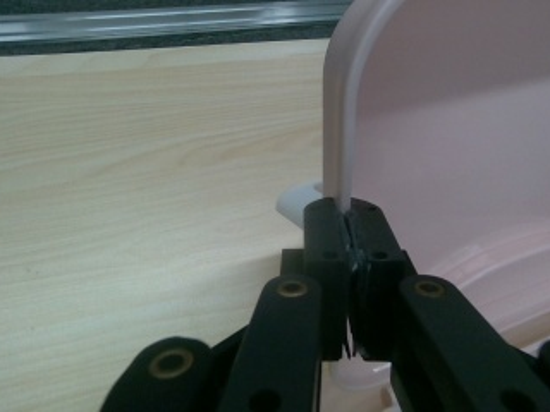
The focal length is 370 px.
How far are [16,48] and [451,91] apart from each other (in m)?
1.263

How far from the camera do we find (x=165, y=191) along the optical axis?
307 mm

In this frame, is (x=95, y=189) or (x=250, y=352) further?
(x=95, y=189)

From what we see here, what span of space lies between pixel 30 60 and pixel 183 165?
154mm

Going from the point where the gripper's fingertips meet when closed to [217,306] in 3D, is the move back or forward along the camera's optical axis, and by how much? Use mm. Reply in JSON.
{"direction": "forward", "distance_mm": 175}

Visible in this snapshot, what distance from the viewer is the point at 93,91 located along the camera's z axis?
323mm

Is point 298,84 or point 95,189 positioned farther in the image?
point 298,84

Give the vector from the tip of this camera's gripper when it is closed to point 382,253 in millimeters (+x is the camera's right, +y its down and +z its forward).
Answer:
(6, 3, -29)

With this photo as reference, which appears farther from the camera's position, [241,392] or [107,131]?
[107,131]

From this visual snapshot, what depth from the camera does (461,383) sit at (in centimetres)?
5.1

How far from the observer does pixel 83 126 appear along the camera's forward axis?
313mm

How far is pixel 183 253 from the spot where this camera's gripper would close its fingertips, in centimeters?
20.6

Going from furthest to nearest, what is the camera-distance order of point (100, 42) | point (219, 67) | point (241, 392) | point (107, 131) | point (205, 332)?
point (100, 42) > point (219, 67) > point (107, 131) > point (205, 332) > point (241, 392)

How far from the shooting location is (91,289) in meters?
0.280

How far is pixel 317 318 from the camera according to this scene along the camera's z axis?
6.7 cm

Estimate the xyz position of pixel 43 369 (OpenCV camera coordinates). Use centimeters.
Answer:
(-15.5, 11.1, 26.2)

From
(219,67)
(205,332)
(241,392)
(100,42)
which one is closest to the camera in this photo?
(241,392)

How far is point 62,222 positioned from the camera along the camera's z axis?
0.953 ft

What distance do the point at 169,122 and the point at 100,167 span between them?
65mm

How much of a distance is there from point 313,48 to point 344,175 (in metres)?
0.284

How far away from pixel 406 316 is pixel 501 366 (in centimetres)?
1.9

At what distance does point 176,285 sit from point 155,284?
0.015 m

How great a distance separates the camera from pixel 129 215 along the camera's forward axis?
0.978ft

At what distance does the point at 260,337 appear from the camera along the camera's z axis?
63mm

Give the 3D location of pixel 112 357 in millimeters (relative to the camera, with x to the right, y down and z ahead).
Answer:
(-113, 107, 269)

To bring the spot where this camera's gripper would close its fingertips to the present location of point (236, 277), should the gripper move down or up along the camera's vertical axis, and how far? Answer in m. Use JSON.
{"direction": "down", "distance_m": 0.048}

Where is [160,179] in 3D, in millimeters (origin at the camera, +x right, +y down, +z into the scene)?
(-91, -21, 309)
